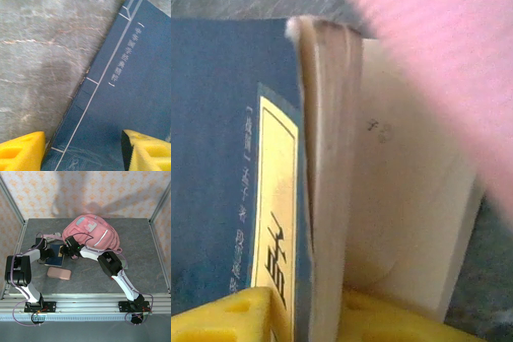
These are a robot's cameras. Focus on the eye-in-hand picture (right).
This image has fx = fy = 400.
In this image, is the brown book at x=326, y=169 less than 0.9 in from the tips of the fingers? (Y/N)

N

